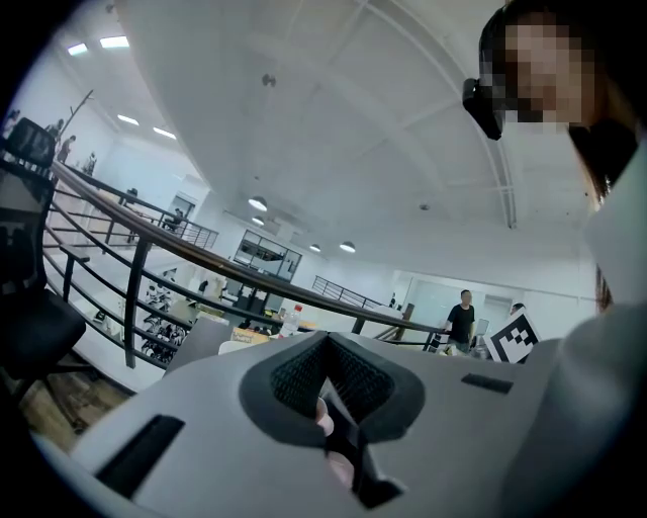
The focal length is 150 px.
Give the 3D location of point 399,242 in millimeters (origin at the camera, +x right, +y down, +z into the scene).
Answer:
(2385, -480, 4632)

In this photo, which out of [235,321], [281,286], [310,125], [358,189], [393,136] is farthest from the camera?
[235,321]

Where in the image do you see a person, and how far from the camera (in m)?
(462, 322), 1.949 m

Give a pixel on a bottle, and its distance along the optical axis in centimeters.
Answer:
(289, 320), 60.7 centimeters

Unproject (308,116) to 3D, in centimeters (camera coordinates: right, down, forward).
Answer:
(-31.3, -265.1, 228.8)

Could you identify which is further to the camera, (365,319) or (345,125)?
(345,125)

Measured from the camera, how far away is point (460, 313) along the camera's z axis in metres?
2.032

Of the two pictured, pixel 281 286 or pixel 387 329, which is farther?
pixel 387 329

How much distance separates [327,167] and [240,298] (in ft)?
24.984

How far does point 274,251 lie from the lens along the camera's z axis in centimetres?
703.7

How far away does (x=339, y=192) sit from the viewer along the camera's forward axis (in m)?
4.220

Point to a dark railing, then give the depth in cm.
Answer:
(201,257), 61.0 cm

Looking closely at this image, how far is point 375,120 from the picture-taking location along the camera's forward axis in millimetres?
2006

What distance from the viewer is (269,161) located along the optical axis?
3.711 m

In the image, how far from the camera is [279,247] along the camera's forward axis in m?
7.144

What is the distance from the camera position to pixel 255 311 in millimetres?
8000

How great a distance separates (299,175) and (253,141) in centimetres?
154.0

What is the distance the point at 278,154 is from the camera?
341.6 centimetres

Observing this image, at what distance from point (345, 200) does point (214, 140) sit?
3675 mm

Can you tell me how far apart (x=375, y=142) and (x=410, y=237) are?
2.993m
